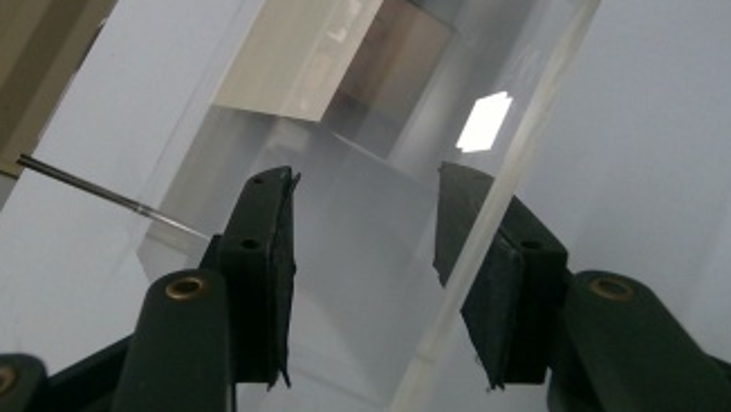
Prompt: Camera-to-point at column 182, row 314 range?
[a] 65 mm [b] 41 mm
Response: [a]

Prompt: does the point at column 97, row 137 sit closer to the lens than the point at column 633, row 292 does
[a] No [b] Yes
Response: [a]

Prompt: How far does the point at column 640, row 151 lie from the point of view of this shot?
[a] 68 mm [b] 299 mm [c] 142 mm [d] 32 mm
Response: [c]

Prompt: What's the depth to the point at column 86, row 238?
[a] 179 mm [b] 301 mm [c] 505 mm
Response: [b]

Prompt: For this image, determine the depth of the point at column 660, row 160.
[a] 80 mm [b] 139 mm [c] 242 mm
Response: [b]

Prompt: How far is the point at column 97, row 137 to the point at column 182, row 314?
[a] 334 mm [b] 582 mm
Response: [a]

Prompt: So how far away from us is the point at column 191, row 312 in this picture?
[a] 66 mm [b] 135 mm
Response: [a]

